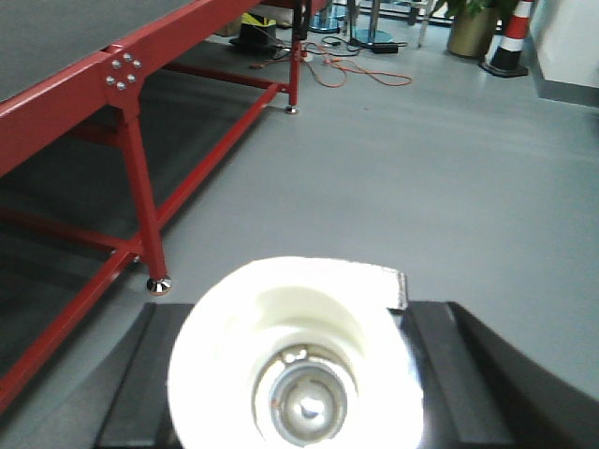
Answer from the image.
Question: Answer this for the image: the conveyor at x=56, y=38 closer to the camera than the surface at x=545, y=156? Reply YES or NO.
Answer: YES

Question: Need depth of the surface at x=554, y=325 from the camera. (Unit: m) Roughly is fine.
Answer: It's roughly 1.48 m from the lens.

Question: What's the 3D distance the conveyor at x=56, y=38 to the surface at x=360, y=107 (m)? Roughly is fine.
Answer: Around 1.79 m, point to point.

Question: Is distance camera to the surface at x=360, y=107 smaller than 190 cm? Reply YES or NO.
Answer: NO

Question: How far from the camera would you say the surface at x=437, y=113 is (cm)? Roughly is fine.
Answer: Looks like 258 cm.

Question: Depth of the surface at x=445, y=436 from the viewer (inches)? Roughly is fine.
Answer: Its depth is about 3 in.

